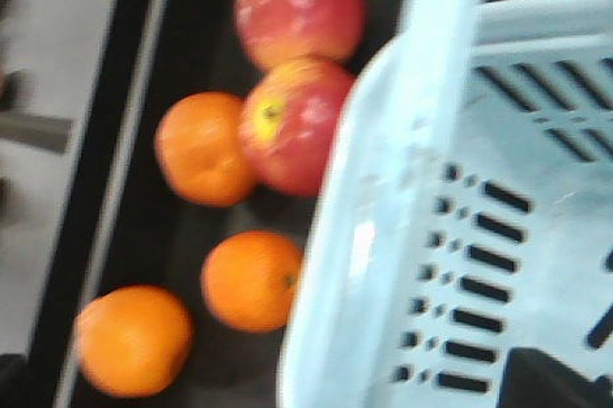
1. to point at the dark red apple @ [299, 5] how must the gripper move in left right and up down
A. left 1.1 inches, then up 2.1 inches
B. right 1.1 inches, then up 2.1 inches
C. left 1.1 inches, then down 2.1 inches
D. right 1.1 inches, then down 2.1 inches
B
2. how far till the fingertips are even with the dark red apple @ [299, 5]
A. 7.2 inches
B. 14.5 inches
B
